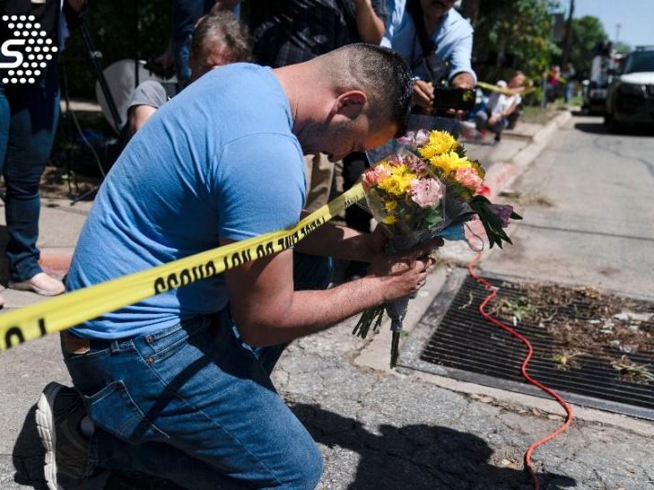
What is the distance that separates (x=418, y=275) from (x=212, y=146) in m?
0.86

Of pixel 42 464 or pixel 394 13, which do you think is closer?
pixel 42 464

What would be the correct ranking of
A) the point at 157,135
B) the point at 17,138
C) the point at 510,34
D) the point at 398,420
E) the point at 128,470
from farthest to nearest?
the point at 510,34 → the point at 17,138 → the point at 398,420 → the point at 128,470 → the point at 157,135

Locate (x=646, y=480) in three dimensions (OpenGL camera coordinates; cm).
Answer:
(118, -87, -263)

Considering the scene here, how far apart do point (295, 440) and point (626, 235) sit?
485cm

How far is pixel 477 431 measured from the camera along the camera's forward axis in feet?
9.55

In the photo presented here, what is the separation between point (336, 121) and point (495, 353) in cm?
205

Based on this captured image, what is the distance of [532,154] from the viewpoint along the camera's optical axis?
10974mm

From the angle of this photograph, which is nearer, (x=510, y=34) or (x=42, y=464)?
(x=42, y=464)

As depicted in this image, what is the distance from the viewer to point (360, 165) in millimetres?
4412

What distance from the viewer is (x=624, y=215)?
694 cm

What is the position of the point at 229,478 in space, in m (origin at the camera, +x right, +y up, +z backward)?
(-0.29, -0.69, -2.11)

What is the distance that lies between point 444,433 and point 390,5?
8.38 ft

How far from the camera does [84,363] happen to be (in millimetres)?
2050

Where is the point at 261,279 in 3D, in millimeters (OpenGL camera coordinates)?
(-175, -90, -1885)

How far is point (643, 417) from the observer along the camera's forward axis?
3.06 m

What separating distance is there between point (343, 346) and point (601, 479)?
1.38m

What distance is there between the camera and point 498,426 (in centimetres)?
297

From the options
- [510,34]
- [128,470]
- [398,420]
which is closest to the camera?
[128,470]

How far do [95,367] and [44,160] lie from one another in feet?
7.27

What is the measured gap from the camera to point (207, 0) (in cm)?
453

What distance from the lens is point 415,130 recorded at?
2.65 meters

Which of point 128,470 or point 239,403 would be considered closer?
point 239,403
